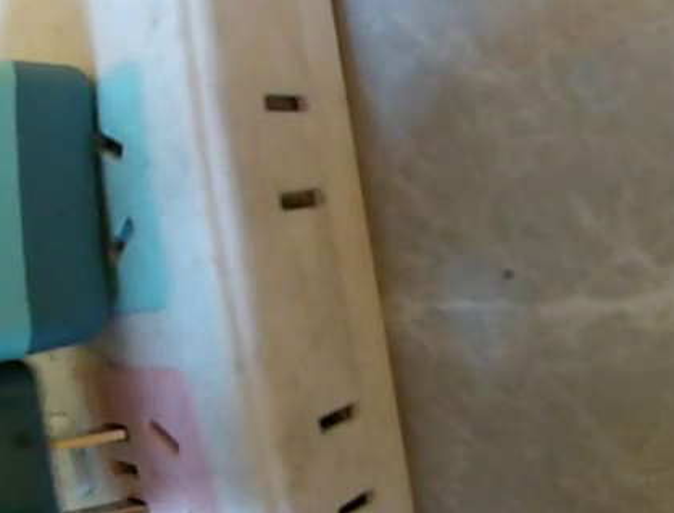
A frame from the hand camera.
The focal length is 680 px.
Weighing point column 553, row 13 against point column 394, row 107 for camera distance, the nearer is point column 553, row 13.
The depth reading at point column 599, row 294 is 7.3 cm.
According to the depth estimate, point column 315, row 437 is 8.5 cm from the camera.
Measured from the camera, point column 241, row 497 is 8.2 cm away.
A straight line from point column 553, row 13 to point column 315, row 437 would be 6.0 cm long.
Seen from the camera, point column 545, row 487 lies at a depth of 8.2 cm.
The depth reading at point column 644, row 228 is 6.8 cm.
